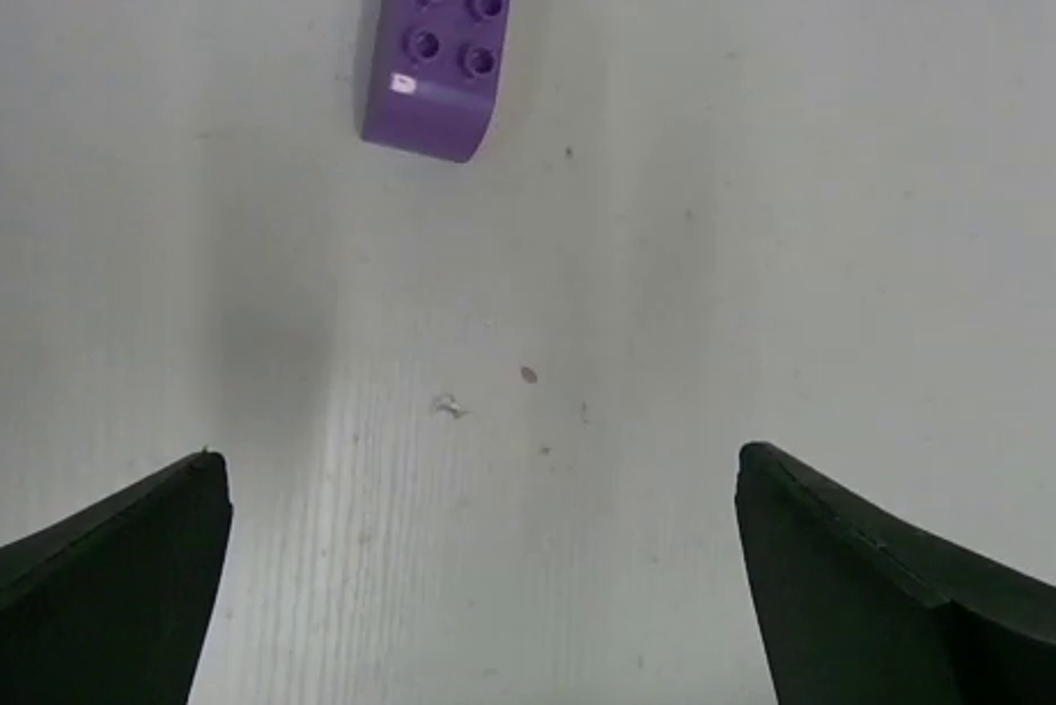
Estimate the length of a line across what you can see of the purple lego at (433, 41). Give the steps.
Physical size ≈ 3.4 cm
Edges: (377, 32), (501, 52)
Apparent size = √((501 - 377)² + (52 - 32)²) = 126 px
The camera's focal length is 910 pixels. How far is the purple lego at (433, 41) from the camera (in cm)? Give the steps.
Depth = focal length × physical size / apparent size = 910 × 3.4 / 126 = 24.6 cm
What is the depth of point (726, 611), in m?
0.317
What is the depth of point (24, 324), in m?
0.222
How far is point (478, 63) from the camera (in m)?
0.249
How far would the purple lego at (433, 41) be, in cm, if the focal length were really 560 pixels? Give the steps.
Depth = focal length × physical size / apparent size = 560 × 3.4 / 126 = 15.1 cm
